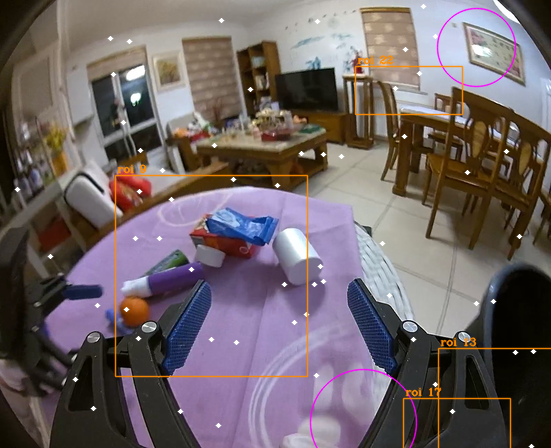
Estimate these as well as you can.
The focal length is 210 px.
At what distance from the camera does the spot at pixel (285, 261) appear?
about 0.7 ft

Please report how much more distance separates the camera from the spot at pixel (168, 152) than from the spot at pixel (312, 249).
about 8.6 ft

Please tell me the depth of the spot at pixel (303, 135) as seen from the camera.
about 6.0 ft

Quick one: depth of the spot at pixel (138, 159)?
about 7.6 ft

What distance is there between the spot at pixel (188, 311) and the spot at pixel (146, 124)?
about 12.5 ft

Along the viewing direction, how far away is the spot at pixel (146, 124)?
about 9.0 ft

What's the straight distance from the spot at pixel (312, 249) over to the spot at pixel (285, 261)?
about 0.1 ft

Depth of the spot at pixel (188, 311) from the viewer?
about 0.3 ft

